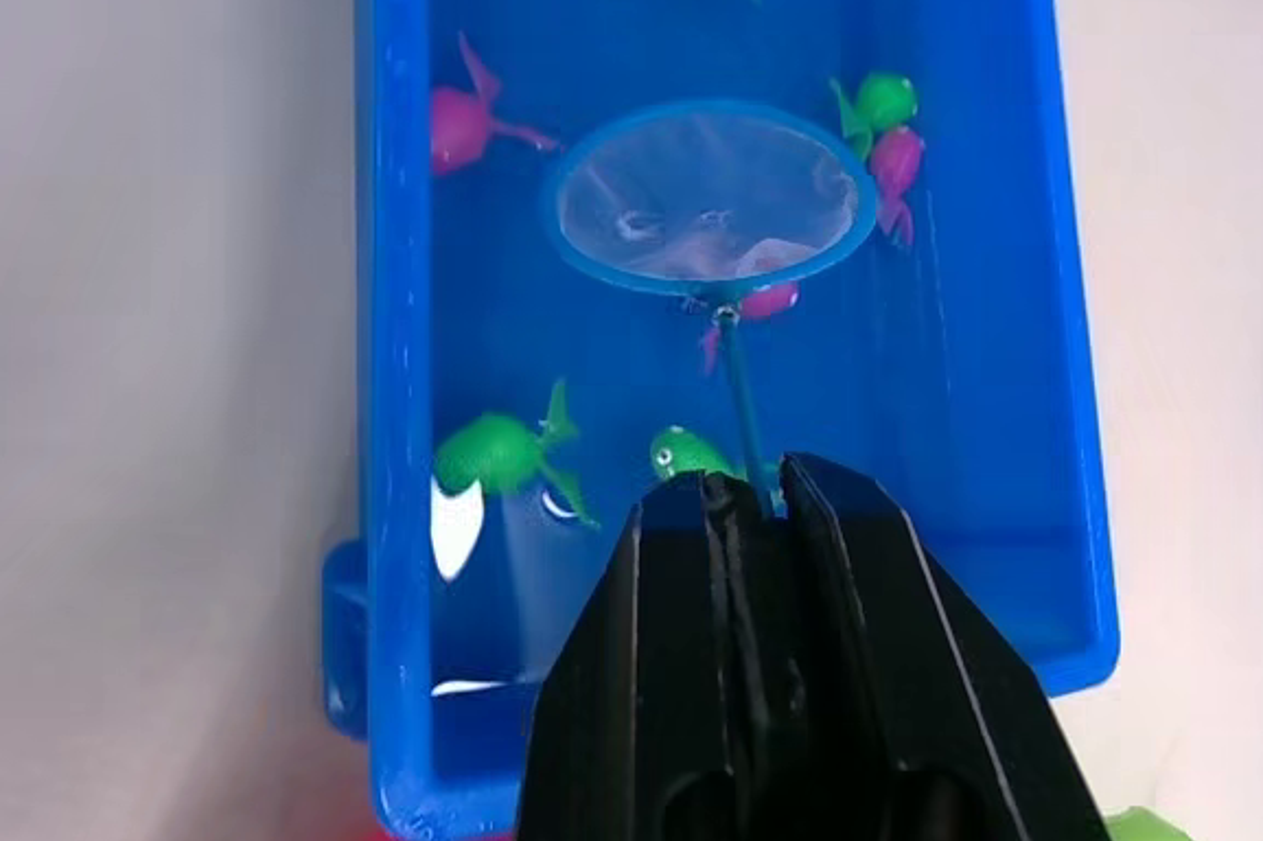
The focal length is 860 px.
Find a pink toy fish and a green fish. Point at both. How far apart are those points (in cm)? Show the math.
Pink toy fish: pixel (465, 123), depth ≈ 20.5 cm
Green fish: pixel (887, 101), depth ≈ 26.1 cm
Gap across the image ≈ 11.7 cm
Depth gap = 26.1 - 20.5 = 5.6 cm
Distance = √(gap across the image² + depth gap²) = √(11.7² + 5.6²) = 13.0 cm
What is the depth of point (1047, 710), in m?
0.061
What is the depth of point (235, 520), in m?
0.177
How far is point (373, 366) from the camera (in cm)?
14.2
